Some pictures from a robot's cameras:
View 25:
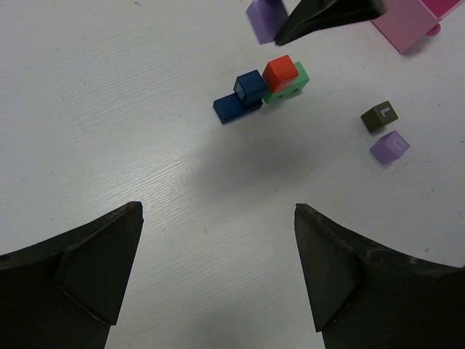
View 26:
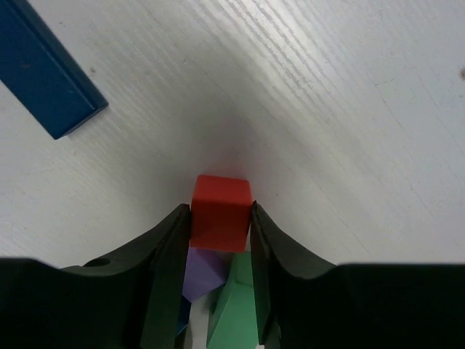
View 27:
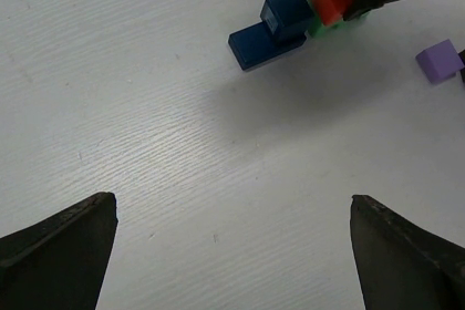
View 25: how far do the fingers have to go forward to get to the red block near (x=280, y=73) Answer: Approx. 0.228 metres.
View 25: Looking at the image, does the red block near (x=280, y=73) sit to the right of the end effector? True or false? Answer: true
